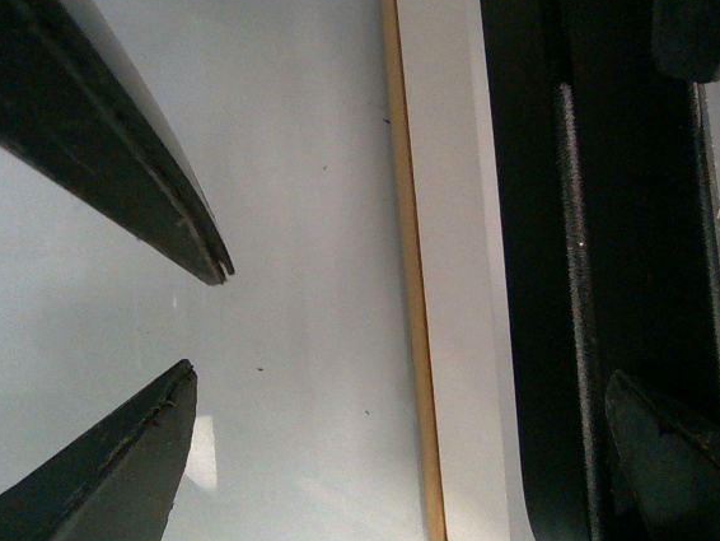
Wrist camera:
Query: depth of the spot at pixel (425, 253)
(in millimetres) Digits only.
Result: 239
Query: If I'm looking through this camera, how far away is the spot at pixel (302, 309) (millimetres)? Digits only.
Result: 223
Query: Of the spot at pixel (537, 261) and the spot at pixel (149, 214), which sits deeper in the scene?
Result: spot at pixel (537, 261)
